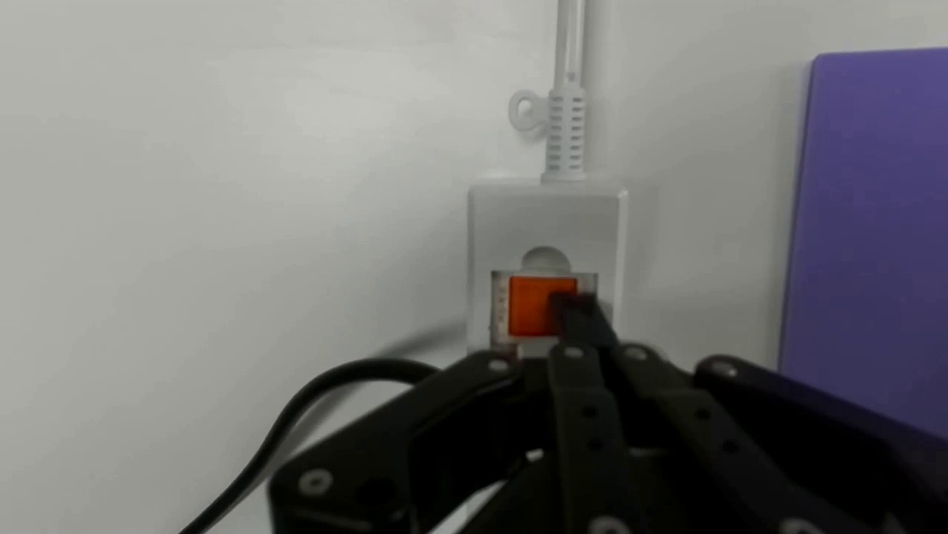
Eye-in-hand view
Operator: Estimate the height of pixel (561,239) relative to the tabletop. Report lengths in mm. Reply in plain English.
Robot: It's 31 millimetres up.
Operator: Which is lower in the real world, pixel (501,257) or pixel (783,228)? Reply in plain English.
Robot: Pixel (783,228) is lower.
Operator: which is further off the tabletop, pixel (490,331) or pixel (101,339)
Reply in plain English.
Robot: Pixel (490,331) is higher.
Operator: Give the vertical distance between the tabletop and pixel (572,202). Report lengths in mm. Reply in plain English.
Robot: Its height is 30 millimetres.
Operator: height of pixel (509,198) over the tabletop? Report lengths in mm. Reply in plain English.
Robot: It's 31 millimetres up.
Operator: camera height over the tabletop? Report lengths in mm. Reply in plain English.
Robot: The camera is at 201 millimetres.
